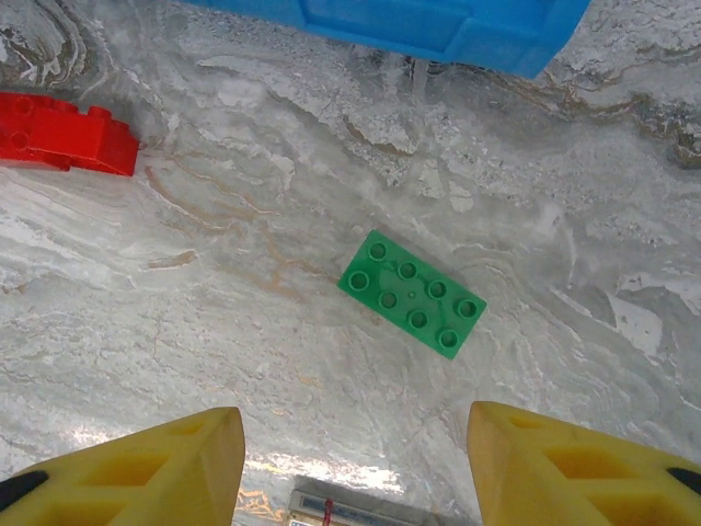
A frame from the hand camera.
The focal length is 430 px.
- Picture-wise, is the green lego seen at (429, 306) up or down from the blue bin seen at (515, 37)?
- Down.
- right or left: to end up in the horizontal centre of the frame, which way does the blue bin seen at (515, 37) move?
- Left.
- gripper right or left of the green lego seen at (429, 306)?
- Left.
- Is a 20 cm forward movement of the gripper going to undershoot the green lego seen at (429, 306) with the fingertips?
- No.
